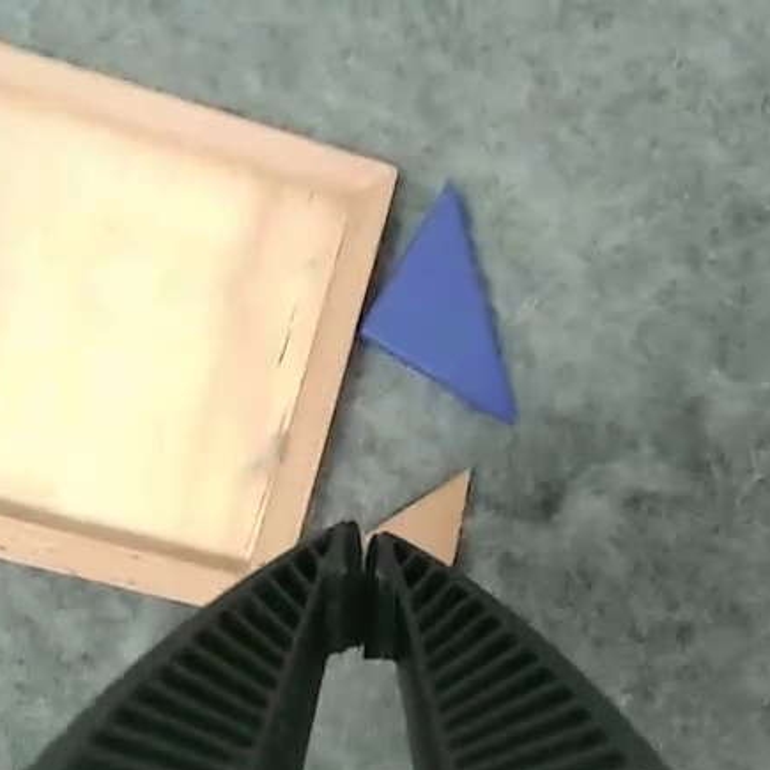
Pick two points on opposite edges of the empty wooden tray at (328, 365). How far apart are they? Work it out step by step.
True size ≈ 12.2 cm
Opposite edges: (26, 563), (153, 91)
Size in pixels = √((153 - 26)² + (563 - 91)²) = 489 px
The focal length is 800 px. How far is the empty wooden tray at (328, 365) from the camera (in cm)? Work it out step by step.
Distance from the camera = focal length × true size / size in pixels = 800 × 12.2 / 489 = 20.0 cm
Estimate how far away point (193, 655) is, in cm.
9.8
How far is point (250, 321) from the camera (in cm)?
20.9
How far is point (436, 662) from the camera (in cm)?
10.3
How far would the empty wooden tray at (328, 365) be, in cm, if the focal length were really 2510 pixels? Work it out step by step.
Distance from the camera = focal length × true size / size in pixels = 2510 × 12.2 / 489 = 62.6 cm
